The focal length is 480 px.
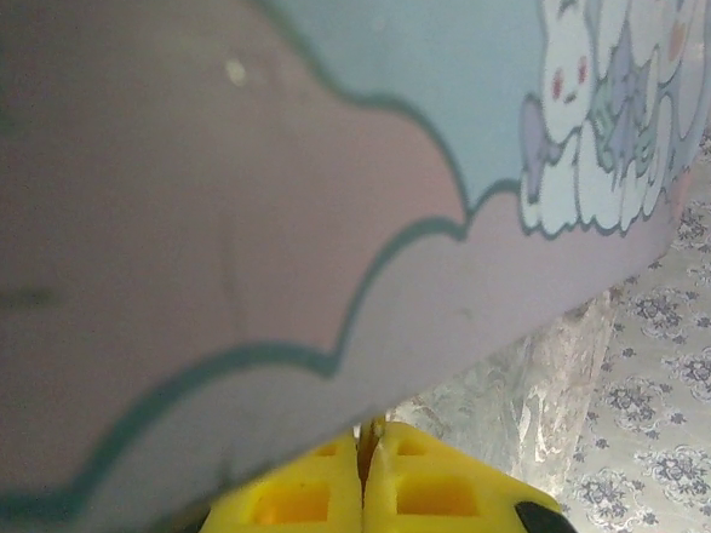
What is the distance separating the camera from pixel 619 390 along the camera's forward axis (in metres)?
0.531

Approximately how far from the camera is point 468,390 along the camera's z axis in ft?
0.798

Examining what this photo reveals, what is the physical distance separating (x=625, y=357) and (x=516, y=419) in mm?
299

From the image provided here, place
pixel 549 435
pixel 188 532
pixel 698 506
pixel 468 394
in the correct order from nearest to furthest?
pixel 188 532 → pixel 468 394 → pixel 549 435 → pixel 698 506

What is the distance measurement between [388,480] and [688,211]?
2.078ft

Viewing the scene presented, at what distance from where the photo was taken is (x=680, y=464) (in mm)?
484

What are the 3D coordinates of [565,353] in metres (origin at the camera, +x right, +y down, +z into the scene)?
(0.162, 0.067, 0.368)

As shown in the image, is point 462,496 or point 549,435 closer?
point 462,496

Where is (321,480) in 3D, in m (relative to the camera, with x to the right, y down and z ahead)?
(-0.005, 0.032, 0.069)

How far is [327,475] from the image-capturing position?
7.0 cm

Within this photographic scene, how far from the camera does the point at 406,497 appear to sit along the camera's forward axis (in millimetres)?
69

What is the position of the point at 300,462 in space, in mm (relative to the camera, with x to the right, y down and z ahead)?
(-8, 30, 73)

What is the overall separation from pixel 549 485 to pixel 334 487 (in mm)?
433

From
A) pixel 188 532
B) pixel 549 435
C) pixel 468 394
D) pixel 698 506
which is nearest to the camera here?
pixel 188 532

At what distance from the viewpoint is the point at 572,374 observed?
1.318ft

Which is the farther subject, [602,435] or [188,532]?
[602,435]

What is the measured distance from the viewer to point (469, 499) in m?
0.068

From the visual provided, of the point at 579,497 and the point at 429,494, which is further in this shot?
the point at 579,497

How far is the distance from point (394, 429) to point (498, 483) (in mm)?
22

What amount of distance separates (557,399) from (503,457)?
0.102m

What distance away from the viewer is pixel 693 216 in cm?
55.7

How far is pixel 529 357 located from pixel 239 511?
27.7 centimetres

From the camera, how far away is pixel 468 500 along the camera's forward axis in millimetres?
68
